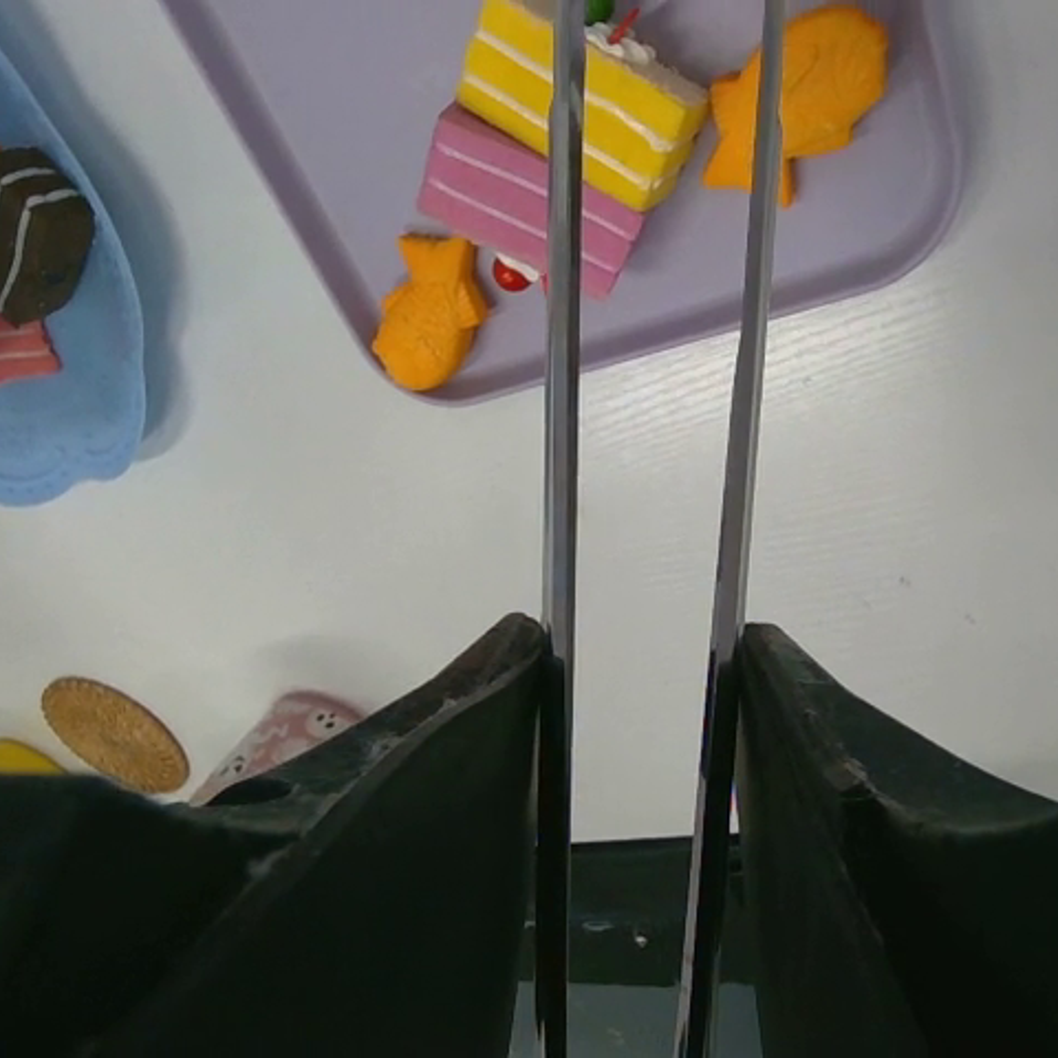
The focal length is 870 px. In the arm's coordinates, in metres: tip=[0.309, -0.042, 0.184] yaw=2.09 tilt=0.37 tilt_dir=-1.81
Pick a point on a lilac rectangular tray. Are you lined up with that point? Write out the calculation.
Lilac rectangular tray: at (333, 89)
Where the gripper would land: (783, 297)
Error right in the image ≈ -0.155 m
Error up in the image ≈ 0.054 m
Image right, in the arm's axes = (cos(yaw), sin(yaw)) = (cos(2.09), sin(2.09)) = (-0.496, 0.868)
Image up, in the arm's axes = (-sin(yaw), cos(yaw)) = (-0.868, -0.496)
Move = error right × image right + error up × image up = -0.155 × (-0.496, 0.868) + 0.054 × (-0.868, -0.496) = (0.030, -0.161) m
Target = tip + move = (0.309, -0.042) + (0.030, -0.161) = (0.339, -0.203) m
Length of the move = √(0.030² + (-0.161)²) = 0.164 m
Lined up (within 0.02 m)? 0.164 ≥ 0.02, so no
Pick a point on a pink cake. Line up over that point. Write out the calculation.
Pink cake: at (486, 186)
Where the gripper would land: (783, 297)
Error right in the image ≈ -0.087 m
Error up in the image ≈ 0.035 m
Image right, in the arm's axes = (cos(yaw), sin(yaw)) = (cos(2.09), sin(2.09)) = (-0.496, 0.868)
Image up, in the arm's axes = (-sin(yaw), cos(yaw)) = (-0.868, -0.496)
Move = error right × image right + error up × image up = -0.087 × (-0.496, 0.868) + 0.035 × (-0.868, -0.496) = (0.013, -0.093) m
Target = tip + move = (0.309, -0.042) + (0.013, -0.093) = (0.322, -0.135) m
Length of the move = √(0.013² + (-0.093)²) = 0.094 m
Lined up to begin with (within 0.02 m)? 0.094 ≥ 0.02, so no
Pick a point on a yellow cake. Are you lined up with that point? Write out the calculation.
Yellow cake: at (646, 111)
Where the gripper would land: (783, 297)
Error right in the image ≈ -0.038 m
Error up in the image ≈ 0.058 m
Image right, in the arm's axes = (cos(yaw), sin(yaw)) = (cos(2.09), sin(2.09)) = (-0.496, 0.868)
Image up, in the arm's axes = (-sin(yaw), cos(yaw)) = (-0.868, -0.496)
Move = error right × image right + error up × image up = -0.038 × (-0.496, 0.868) + 0.058 × (-0.868, -0.496) = (-0.031, -0.062) m
Target = tip + move = (0.309, -0.042) + (-0.031, -0.062) = (0.278, -0.104) m
Length of the move = √((-0.031)² + (-0.062)²) = 0.069 m
Lined up (within 0.02 m)? 0.069 ≥ 0.02, so no
